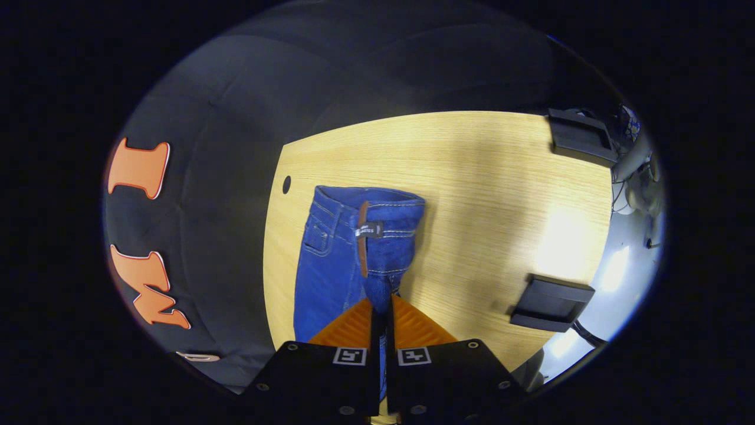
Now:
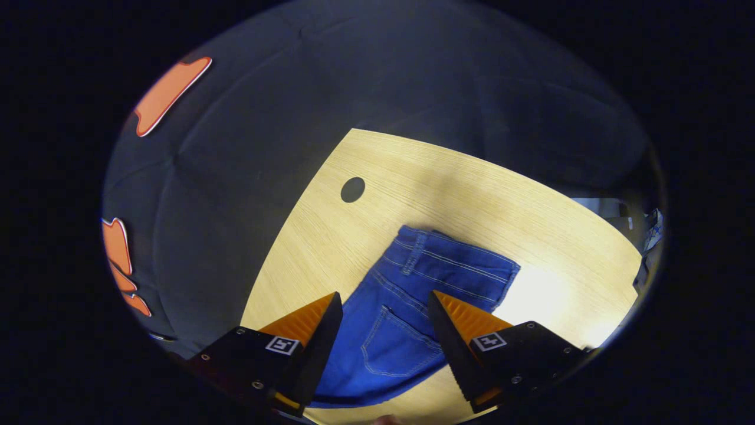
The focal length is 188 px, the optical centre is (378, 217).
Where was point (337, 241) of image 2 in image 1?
[288, 221]
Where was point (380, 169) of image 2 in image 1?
[297, 166]
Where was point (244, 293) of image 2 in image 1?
[259, 289]
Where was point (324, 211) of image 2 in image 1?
[280, 206]
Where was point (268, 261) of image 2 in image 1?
[266, 257]
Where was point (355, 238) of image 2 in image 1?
[294, 214]
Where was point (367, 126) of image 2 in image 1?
[292, 138]
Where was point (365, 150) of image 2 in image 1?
[291, 157]
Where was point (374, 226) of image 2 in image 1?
[299, 202]
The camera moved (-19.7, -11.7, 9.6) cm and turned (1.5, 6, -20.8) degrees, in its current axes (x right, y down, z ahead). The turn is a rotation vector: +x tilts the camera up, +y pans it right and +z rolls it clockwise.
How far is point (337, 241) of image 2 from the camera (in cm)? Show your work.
Same point in image 1: (288, 221)
Lens distortion: too large to triangulate
Estimated depth ≈ 32.6 cm
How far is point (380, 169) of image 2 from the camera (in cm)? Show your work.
Same point in image 1: (297, 166)
Lens distortion: too large to triangulate
Estimated depth ≈ 33.9 cm
